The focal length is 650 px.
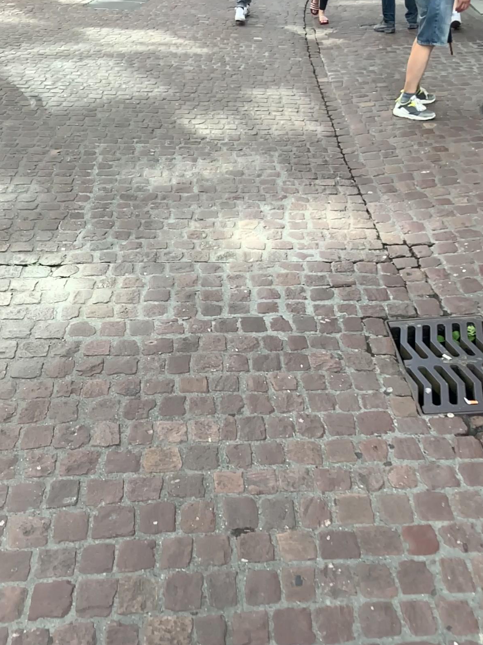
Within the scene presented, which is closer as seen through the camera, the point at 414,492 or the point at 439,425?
the point at 414,492

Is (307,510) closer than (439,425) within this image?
Yes

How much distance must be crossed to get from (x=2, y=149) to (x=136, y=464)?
2.67 metres

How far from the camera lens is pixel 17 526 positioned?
1.68 meters

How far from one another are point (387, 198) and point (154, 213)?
3.91ft

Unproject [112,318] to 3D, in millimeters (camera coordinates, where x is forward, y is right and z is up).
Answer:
(2447, -486, 17)

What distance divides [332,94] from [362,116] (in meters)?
0.55

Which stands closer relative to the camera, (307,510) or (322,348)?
(307,510)

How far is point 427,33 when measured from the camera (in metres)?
3.92

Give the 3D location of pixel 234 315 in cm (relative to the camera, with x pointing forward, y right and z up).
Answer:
(248, -3, 3)

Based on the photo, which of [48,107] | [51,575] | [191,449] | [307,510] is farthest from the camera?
[48,107]

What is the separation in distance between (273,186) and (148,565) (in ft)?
7.68

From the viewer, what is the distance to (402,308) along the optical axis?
255 cm

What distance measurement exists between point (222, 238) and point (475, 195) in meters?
1.36

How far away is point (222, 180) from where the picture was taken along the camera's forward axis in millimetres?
3527

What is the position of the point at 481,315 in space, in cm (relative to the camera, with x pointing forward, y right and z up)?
(249, 93, 3)

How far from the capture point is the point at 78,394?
2100mm

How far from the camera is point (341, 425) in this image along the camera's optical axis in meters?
2.01

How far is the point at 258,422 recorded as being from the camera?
2017 millimetres

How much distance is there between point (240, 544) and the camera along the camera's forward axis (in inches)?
64.8

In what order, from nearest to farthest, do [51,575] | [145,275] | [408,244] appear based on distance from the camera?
[51,575] < [145,275] < [408,244]

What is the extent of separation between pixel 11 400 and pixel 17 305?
0.55 meters

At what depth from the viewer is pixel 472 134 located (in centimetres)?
407
